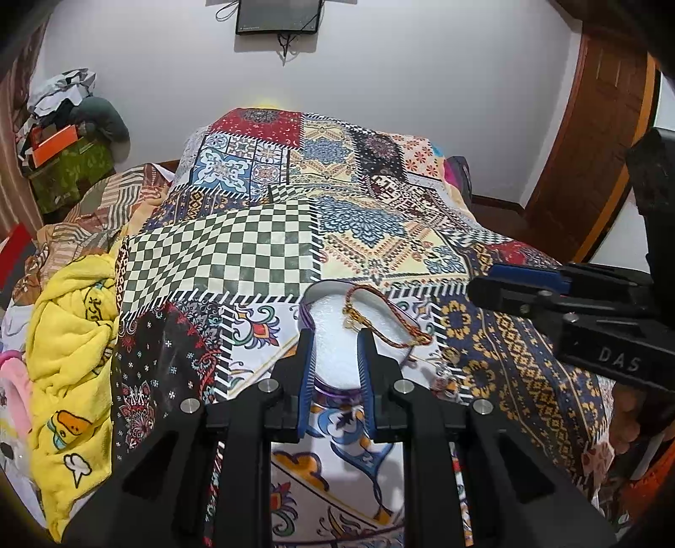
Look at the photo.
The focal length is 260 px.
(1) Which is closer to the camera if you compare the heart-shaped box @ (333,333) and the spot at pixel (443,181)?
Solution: The heart-shaped box @ (333,333).
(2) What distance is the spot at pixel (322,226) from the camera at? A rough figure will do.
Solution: About 28 centimetres.
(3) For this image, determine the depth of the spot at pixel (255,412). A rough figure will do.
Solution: About 7 centimetres.
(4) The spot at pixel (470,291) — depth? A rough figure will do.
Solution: About 14 centimetres.
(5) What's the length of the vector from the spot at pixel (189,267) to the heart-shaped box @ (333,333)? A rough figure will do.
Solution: About 16 centimetres.
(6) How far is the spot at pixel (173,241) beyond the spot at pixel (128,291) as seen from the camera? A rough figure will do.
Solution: About 4 centimetres.
